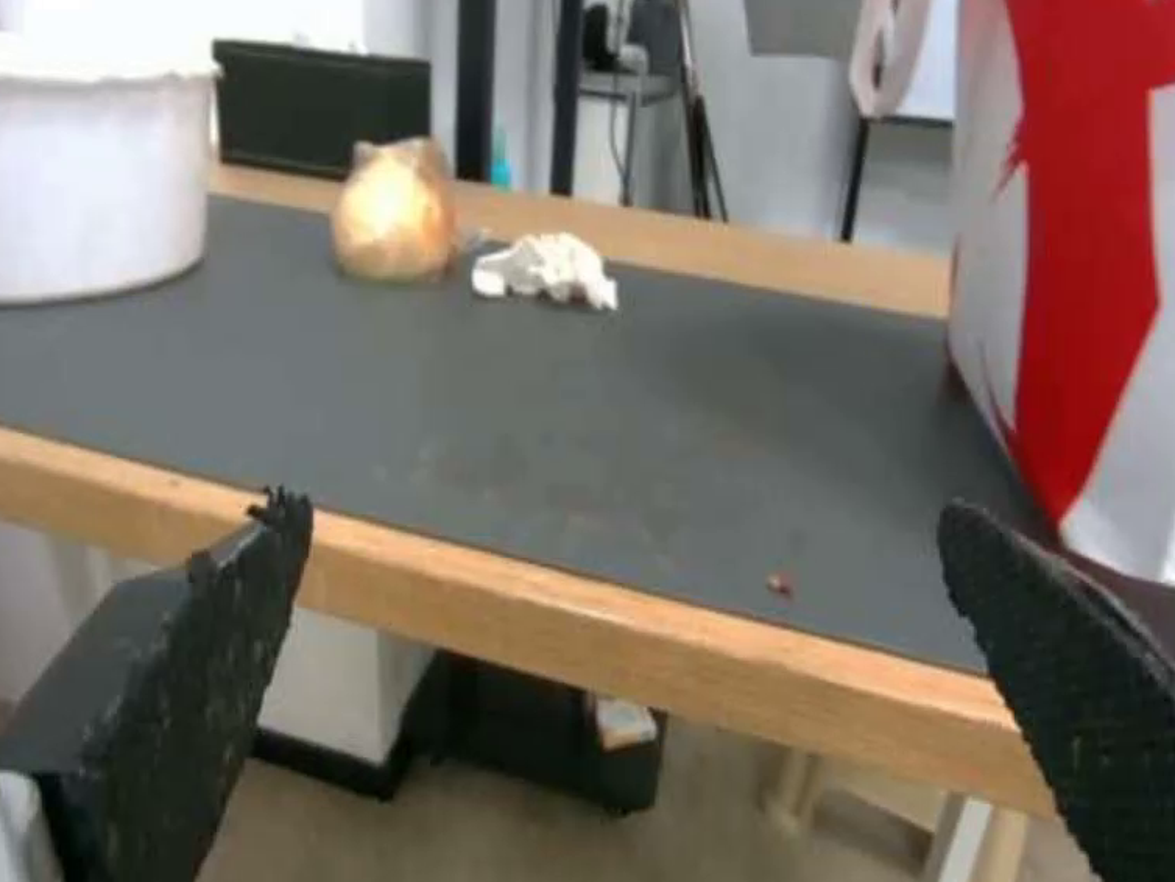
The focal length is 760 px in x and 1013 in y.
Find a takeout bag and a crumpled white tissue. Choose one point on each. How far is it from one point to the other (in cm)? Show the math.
Takeout bag: pixel (1143, 239), depth ≈ 23.1 cm
Crumpled white tissue: pixel (546, 271), depth ≈ 50.0 cm
Difference in the image plane ≈ 20.0 cm
Depth difference = 50.0 − 23.1 = 26.9 cm
Total distance = √(difference in the image plane² + depth difference²) = √(20.0² + 26.9²) = 33.5 cm
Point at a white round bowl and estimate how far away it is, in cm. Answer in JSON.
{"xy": [13, 178], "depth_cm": 37.9}
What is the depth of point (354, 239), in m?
0.503
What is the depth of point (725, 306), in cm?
53.9
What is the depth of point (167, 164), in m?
0.443
